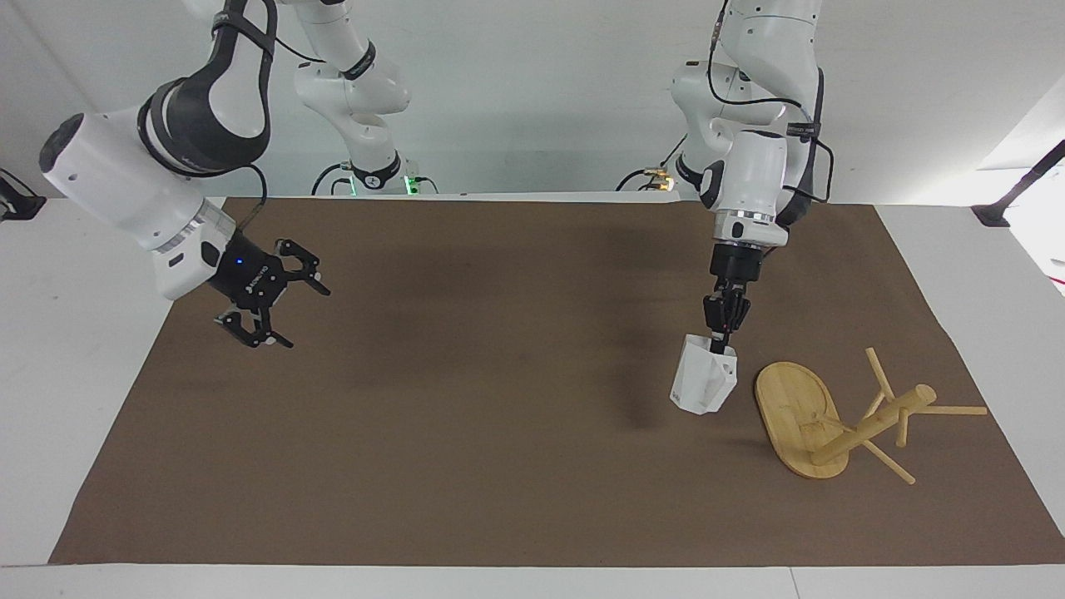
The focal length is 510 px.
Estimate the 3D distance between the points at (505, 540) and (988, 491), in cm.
81.9
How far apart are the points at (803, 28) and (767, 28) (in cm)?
5.1
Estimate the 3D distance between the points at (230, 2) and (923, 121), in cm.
218.0
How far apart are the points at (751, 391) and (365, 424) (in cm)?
70.8
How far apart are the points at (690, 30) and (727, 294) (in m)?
1.113
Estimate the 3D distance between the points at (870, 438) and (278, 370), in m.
0.998
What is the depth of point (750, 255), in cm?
77.3
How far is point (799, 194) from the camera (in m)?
0.835
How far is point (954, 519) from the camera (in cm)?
84.0
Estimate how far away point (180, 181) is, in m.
0.587
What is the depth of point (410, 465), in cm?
86.8
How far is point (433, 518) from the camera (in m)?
0.821
